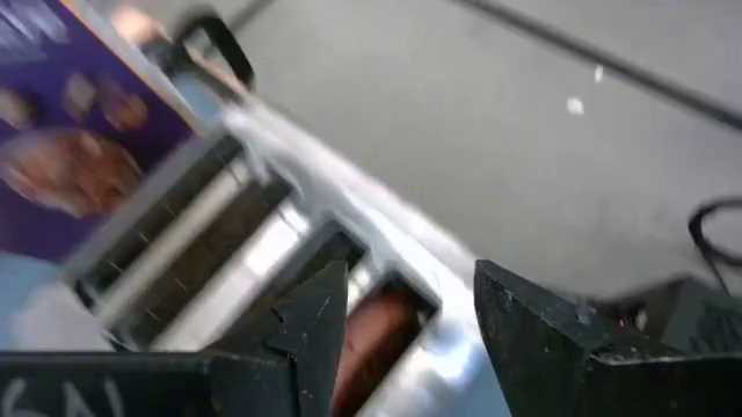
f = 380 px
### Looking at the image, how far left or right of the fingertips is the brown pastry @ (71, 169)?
10.2 in left

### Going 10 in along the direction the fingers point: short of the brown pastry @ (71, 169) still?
nope

